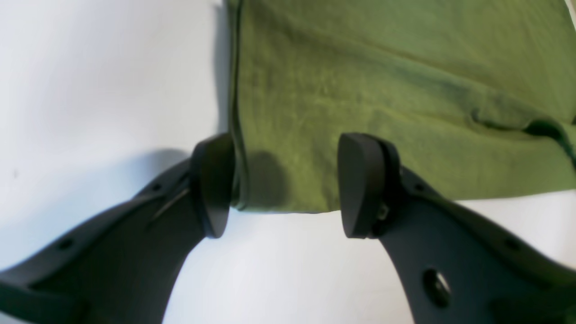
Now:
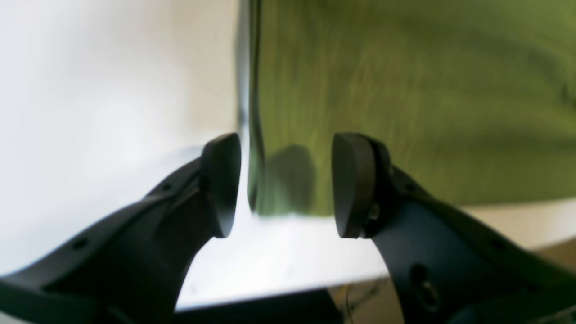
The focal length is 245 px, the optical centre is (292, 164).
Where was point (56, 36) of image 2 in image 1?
out of view
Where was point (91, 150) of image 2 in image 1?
out of view
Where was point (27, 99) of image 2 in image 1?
out of view
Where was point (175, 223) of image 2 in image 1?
on the gripper
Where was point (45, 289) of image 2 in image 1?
on the gripper
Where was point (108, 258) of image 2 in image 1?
on the gripper
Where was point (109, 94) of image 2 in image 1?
out of view
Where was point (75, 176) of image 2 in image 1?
out of view
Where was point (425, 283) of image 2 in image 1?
on the gripper
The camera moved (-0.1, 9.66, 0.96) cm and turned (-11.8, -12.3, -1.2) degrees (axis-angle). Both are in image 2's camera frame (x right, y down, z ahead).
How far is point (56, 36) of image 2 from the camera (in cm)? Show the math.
Match in image 1: out of view, so can't triangulate
Estimated depth ~ 11.3 cm
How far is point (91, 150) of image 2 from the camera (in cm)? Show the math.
Match in image 1: out of view, so can't triangulate
Estimated depth ~ 12.2 cm
